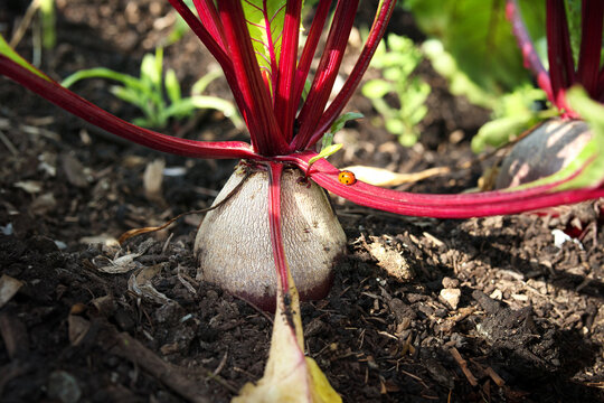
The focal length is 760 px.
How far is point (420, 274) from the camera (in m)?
0.34
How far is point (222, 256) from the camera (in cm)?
31.4
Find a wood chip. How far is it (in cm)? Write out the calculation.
Position in the image: (463, 366)
Endpoints: (451, 347), (475, 385)
Size in the image = √((475 - 451)² + (385 - 347)²) = 45 px
Real size ≈ 1.8 cm
Depth = focal length · real size / size in the image = 760 · 1.8 / 45 = 30.4 cm
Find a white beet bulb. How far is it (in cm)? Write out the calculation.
Position in the image: (251, 239)
Endpoints: (195, 247), (342, 230)
Size in the image = √((342 - 195)² + (247 - 230)²) = 148 px
Real size ≈ 6.1 cm
Depth = focal length · real size / size in the image = 760 · 6.1 / 148 = 31.3 cm
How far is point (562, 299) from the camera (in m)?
0.35
